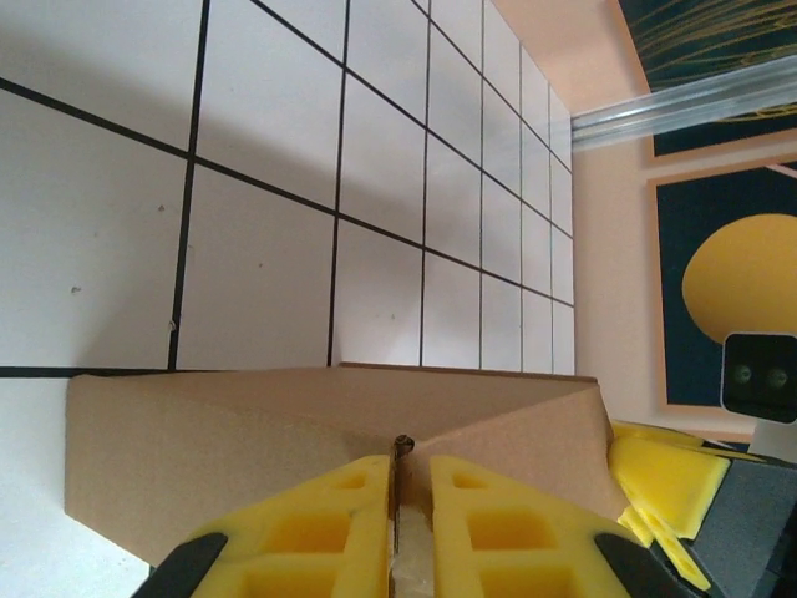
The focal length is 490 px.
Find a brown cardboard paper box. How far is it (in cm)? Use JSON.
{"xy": [169, 451], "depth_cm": 14.6}
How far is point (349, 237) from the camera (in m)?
0.318
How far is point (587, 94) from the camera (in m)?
0.693
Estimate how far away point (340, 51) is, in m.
0.320
